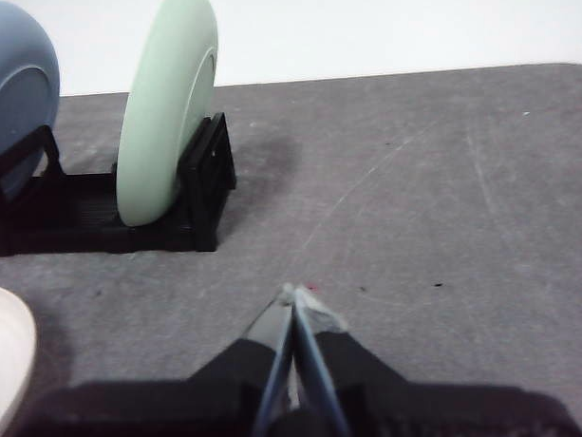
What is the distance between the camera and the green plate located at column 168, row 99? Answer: roughly 27 cm
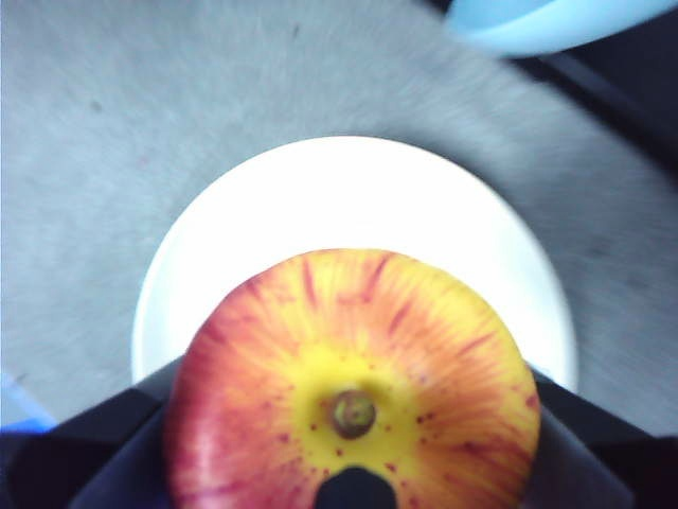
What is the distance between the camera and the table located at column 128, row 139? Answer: roughly 27 cm
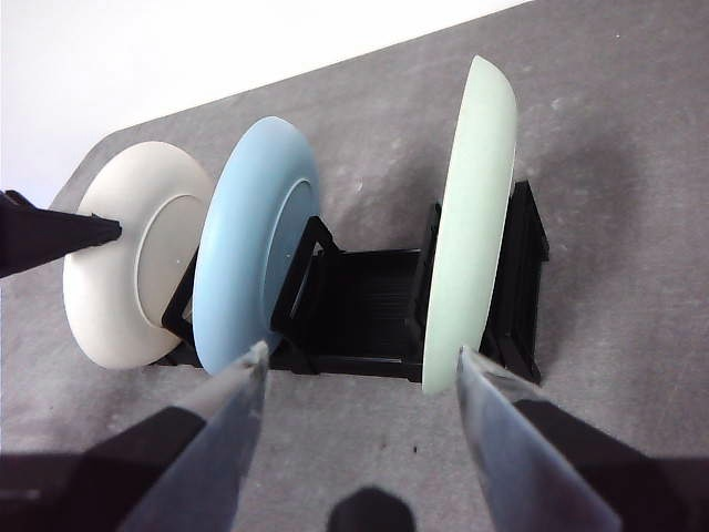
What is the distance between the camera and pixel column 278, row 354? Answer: roughly 42 cm
